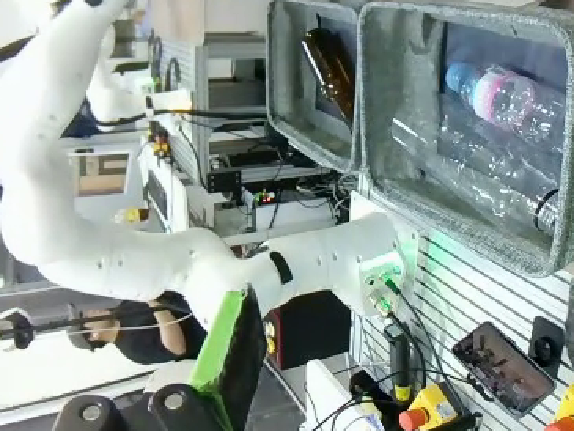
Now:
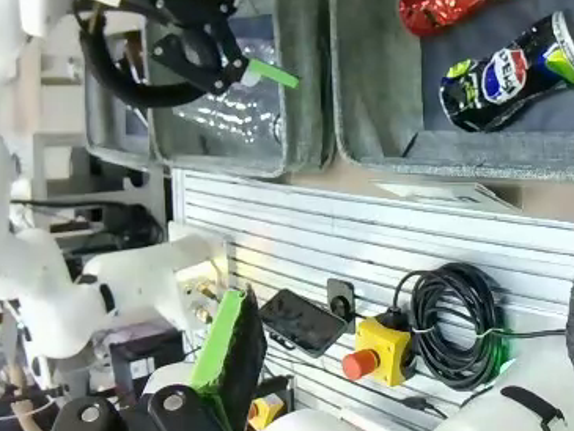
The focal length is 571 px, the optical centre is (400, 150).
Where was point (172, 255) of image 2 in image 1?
[355, 238]
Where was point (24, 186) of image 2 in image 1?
[183, 96]
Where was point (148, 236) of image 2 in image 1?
hidden
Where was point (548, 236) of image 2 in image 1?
out of view
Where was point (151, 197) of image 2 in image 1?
hidden
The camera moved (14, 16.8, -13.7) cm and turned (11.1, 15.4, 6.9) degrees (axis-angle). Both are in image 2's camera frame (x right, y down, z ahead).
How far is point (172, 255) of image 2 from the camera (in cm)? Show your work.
Match in image 1: (355, 238)
Lens distortion: too large to triangulate
Estimated depth ≈ 105.0 cm
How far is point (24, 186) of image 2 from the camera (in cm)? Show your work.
Match in image 1: (183, 96)
Lens distortion: too large to triangulate
Estimated depth ≈ 203.6 cm
